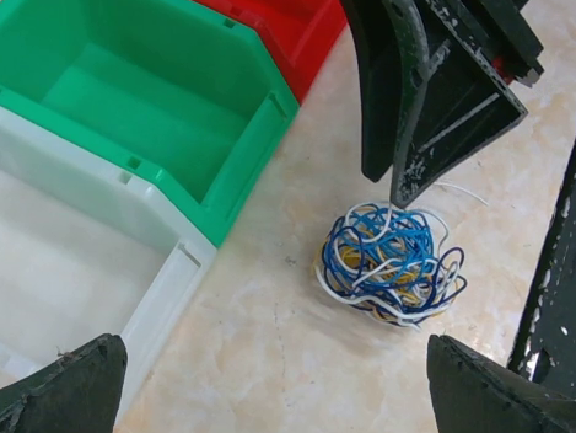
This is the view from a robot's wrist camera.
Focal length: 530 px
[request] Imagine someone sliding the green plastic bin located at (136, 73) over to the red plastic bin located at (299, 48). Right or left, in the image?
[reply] Right
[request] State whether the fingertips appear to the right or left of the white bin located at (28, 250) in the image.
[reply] Right
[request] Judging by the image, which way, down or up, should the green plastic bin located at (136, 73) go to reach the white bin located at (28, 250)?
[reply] Down
